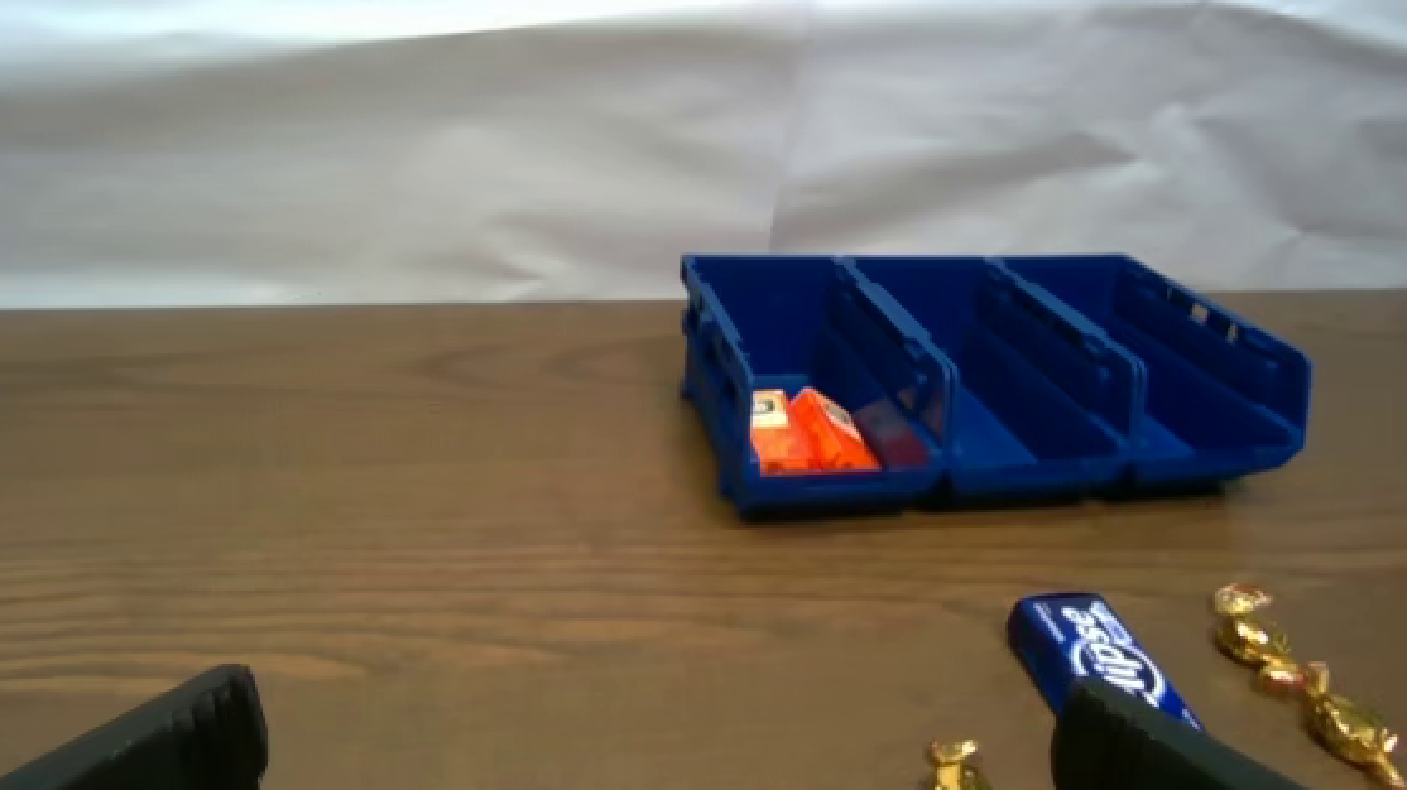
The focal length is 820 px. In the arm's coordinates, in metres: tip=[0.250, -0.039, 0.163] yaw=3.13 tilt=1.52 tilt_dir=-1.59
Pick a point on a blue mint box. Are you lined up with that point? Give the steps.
Blue mint box: at (1072, 642)
Where the gripper would land, going straight down: below the picture
Gap right in the picture ≈ 0.164 m
Gap up in the picture ≈ 0.172 m
Picture right, in the arm's axes = (cos(yaw), sin(yaw)) = (cos(3.13), sin(3.13)) = (-1.000, 0.012)
Picture up, in the arm's axes = (-sin(yaw), cos(yaw)) = (-0.012, -1.000)
Move = gap right × picture right + gap up × picture up = 0.164 × (-1.000, 0.012) + 0.172 × (-0.012, -1.000) = (-0.166, -0.170) m
Goal = tip + move = (0.250, -0.039) + (-0.166, -0.170) = (0.084, -0.209) m
Distance to move = √((-0.166)² + (-0.170)²) = 0.238 m
Lined up (within 0.02 m)? 0.238 ≥ 0.02, so no
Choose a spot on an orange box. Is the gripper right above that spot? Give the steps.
Orange box: at (779, 442)
Where the gripper would land, going straight down: below the picture
Gap right in the picture ≈ 0.059 m
Gap up in the picture ≈ 0.286 m
Picture right, in the arm's axes = (cos(yaw), sin(yaw)) = (cos(3.13), sin(3.13)) = (-1.000, 0.012)
Picture up, in the arm's axes = (-sin(yaw), cos(yaw)) = (-0.012, -1.000)
Move = gap right × picture right + gap up × picture up = 0.059 × (-1.000, 0.012) + 0.286 × (-0.012, -1.000) = (-0.062, -0.285) m
Goal = tip + move = (0.250, -0.039) + (-0.062, -0.285) = (0.188, -0.324) m
Distance to move = √((-0.062)² + (-0.285)²) = 0.292 m
Lined up (within 0.02 m)? 0.292 ≥ 0.02, so no
